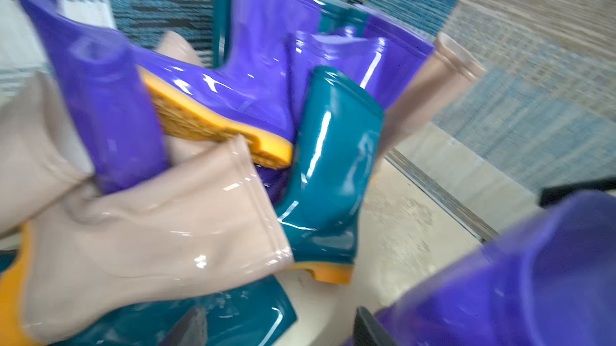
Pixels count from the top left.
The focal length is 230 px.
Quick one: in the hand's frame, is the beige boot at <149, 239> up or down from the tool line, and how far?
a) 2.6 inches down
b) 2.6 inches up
a
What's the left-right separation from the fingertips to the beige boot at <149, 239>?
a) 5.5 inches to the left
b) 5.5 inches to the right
a
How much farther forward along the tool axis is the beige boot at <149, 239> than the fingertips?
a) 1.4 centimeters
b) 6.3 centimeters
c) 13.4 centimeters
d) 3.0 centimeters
c
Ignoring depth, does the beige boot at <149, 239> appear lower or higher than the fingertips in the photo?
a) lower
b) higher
b
